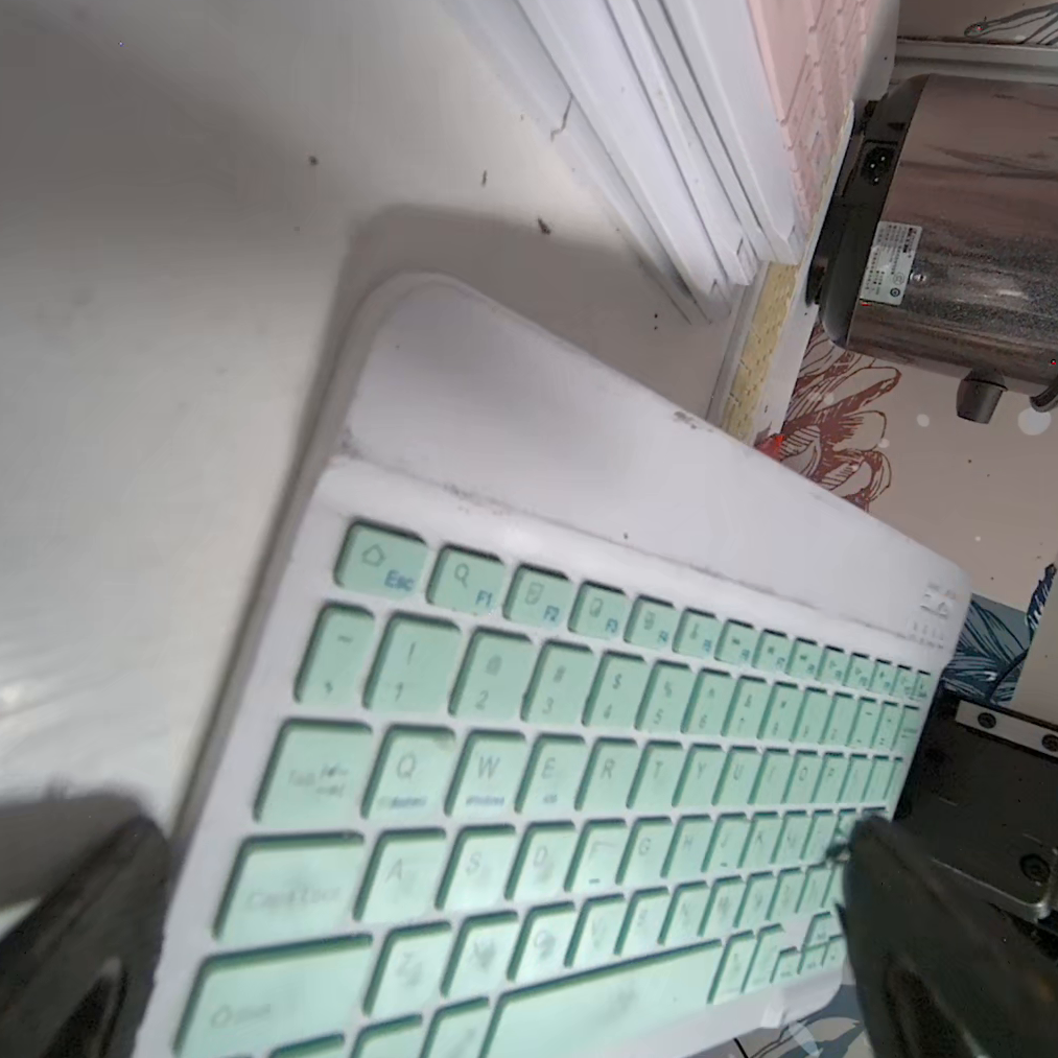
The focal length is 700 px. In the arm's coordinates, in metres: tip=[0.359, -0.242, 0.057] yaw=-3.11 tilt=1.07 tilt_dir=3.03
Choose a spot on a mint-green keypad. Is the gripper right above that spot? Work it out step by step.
Mint-green keypad: at (382, 558)
Spot straight below the gripper: (369, 767)
Gap right in the picture ≈ 0.015 m
Gap up in the picture ≈ 0.026 m
Picture right, in the arm's axes = (cos(yaw), sin(yaw)) = (cos(-3.11), sin(-3.11)) = (-1.000, -0.032)
Picture up, in the arm's axes = (-sin(yaw), cos(yaw)) = (0.032, -1.000)
Move = gap right × picture right + gap up × picture up = 0.015 × (-1.000, -0.032) + 0.026 × (0.032, -1.000) = (-0.014, -0.026) m
Target = tip + move = (0.359, -0.242) + (-0.014, -0.026) = (0.345, -0.268) m
Distance to move = √((-0.014)² + (-0.026)²) = 0.030 m
Lined up (within 0.02 m)? 0.030 ≥ 0.02, so no
